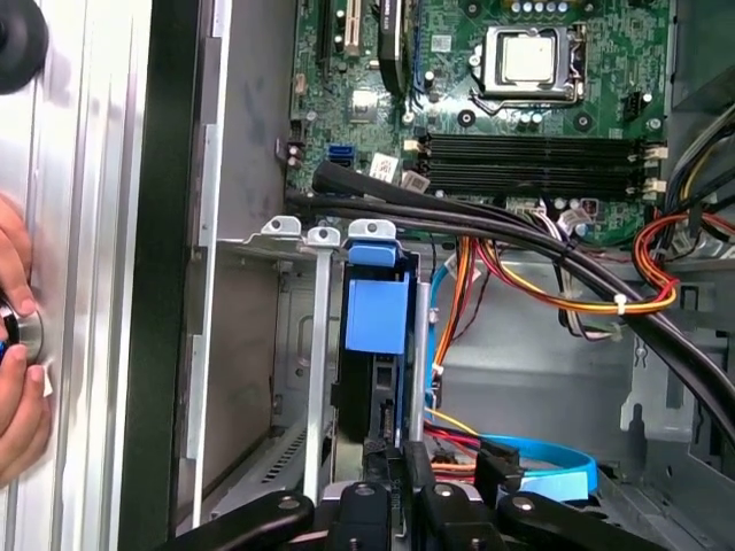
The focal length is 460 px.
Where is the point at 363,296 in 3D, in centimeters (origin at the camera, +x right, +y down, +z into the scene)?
(-0.2, 0.6, 16.7)

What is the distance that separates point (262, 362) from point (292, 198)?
0.108 meters

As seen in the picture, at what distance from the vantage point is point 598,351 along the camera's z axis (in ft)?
1.013

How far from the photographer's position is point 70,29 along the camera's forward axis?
35.7 cm

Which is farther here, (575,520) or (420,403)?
(420,403)

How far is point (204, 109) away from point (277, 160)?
0.460 feet

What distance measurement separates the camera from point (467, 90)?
30.5 centimetres

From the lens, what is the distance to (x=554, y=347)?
0.312 meters

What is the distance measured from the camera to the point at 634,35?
0.966 ft

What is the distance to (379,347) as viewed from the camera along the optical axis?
166mm

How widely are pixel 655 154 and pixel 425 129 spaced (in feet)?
0.465

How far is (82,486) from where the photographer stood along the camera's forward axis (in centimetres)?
34.9

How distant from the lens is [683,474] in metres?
0.253

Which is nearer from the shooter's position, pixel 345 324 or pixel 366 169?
pixel 345 324

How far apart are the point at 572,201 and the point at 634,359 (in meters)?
0.103

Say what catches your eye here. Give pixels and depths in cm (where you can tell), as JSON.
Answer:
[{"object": "blue flat cable", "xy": [539, 458]}, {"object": "disk", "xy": [374, 346], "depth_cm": 16.6}]

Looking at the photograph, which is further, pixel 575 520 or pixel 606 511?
pixel 606 511

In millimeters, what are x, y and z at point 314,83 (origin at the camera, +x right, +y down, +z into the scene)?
(-38, -139, 317)
